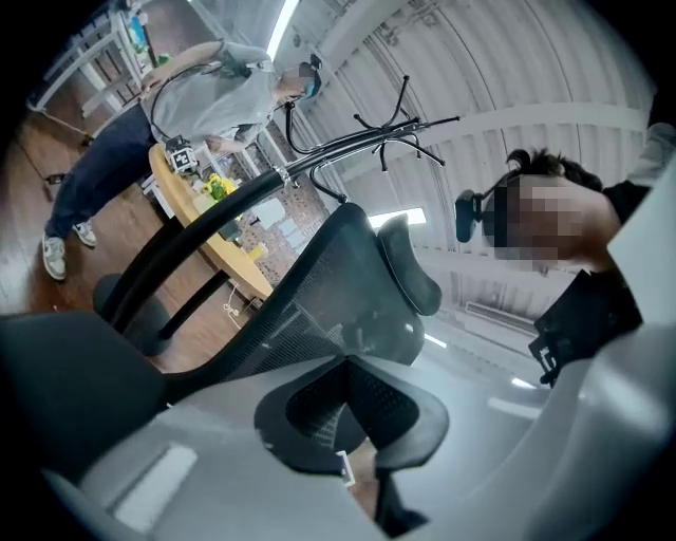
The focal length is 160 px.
The camera is separated from the spot at (x=326, y=199) by 2.58 m.
The camera is separated from the spot at (x=308, y=337) by 0.26 m.
The camera is separated from the spot at (x=474, y=373) by 2.29 m.
The camera is separated from the spot at (x=301, y=336) by 0.25 m.
The camera is separated from the spot at (x=446, y=236) by 1.85 m.
